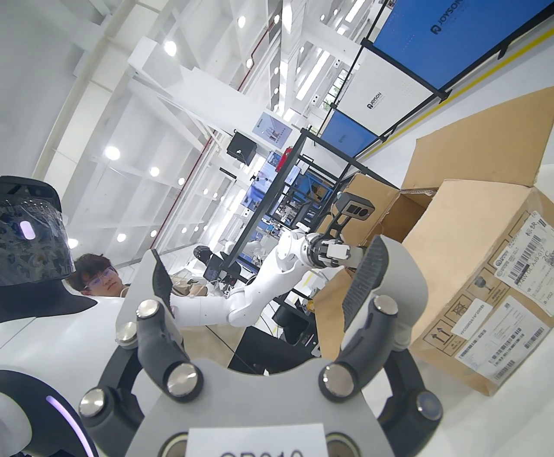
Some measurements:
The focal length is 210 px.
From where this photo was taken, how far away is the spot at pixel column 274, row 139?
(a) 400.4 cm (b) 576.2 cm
(a)
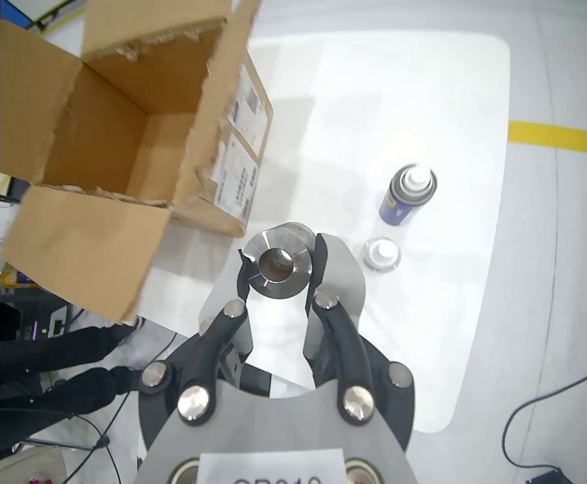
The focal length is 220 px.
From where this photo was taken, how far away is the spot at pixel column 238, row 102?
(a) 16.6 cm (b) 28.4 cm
(b)
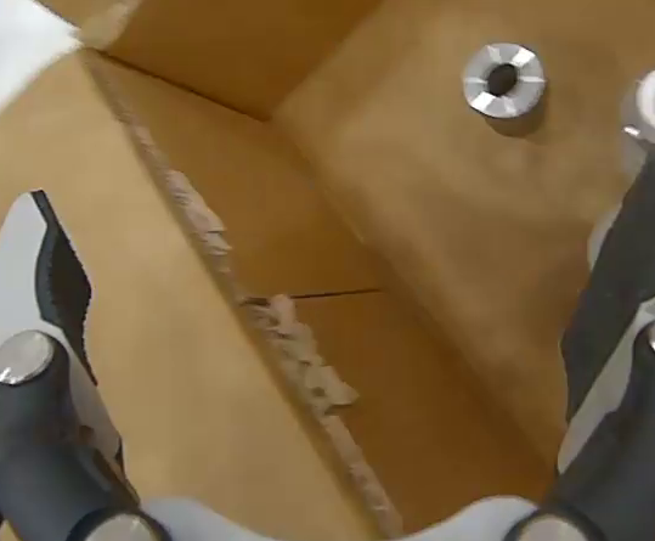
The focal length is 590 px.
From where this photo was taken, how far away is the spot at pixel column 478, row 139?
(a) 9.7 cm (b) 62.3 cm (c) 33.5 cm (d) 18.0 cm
(c)
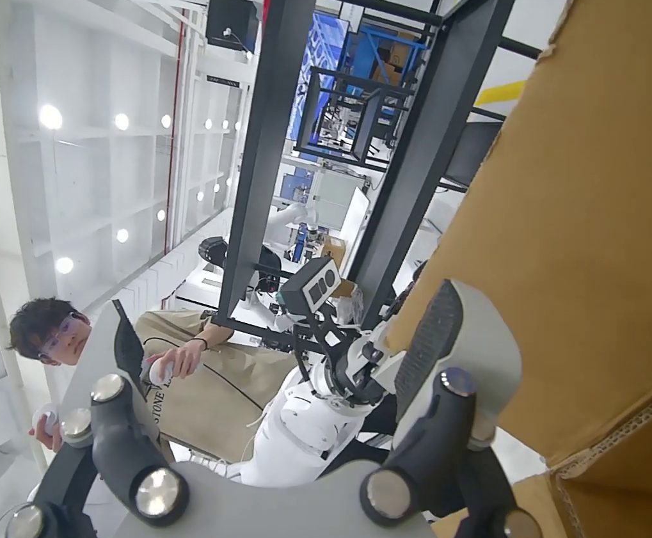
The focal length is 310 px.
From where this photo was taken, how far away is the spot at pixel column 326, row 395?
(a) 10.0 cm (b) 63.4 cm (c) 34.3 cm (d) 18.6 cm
(c)
